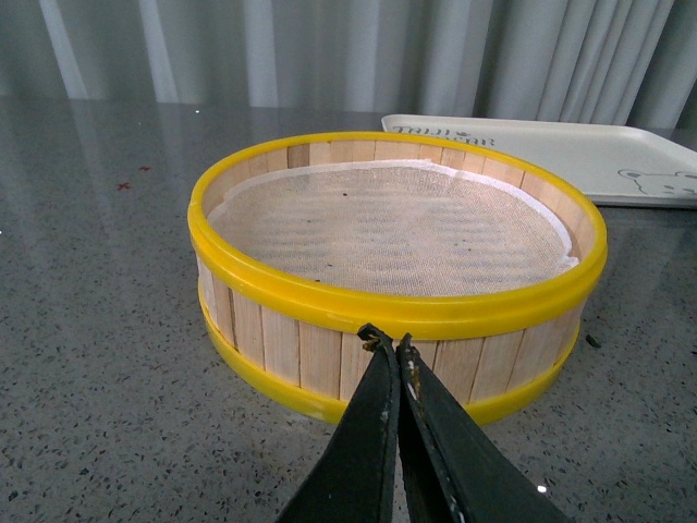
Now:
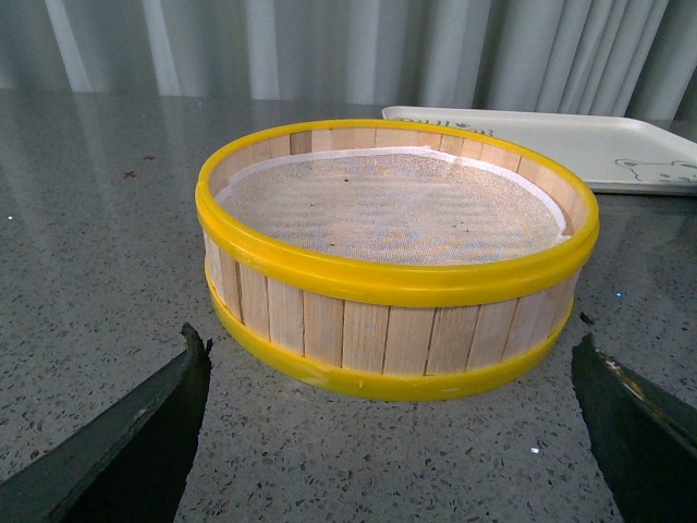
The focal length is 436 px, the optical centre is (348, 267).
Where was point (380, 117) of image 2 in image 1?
[380, 127]
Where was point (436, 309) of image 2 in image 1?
[438, 342]
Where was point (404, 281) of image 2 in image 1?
[405, 313]
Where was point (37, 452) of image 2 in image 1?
[16, 493]
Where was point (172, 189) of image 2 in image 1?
[167, 201]
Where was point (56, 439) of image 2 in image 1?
[36, 478]
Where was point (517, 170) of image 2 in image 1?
[521, 185]
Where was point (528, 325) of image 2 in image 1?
[534, 354]
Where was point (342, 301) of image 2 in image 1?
[339, 333]
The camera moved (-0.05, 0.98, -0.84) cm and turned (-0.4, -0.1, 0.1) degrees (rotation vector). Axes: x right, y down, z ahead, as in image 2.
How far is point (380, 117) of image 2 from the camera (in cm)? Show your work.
Same point in image 1: (380, 127)
Lens distortion: small
With the camera's turn undone = (380, 127) rotated by (0.4, 0.1, -0.1) degrees = (381, 124)
Disparity in y = 124 − 117 = 7 px, too small to triangulate
Estimated depth ≈ 64.9 cm
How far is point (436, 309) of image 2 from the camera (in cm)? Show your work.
Same point in image 1: (438, 342)
Lens distortion: small
With the camera's turn undone = (438, 342) rotated by (0.4, 0.1, -0.1) degrees = (439, 339)
Disparity in y = 339 − 309 = 30 px
Pixels from centre = 339 − 267 = 72 px
Depth = (focal length × move down − pixels from centre × move ahead) / disparity = (436 × 0.98 − 72 × (-0.84)) / 30 = (427.28 − (-60.48)) / 30 = 487.76 / 30 = 16.3 cm
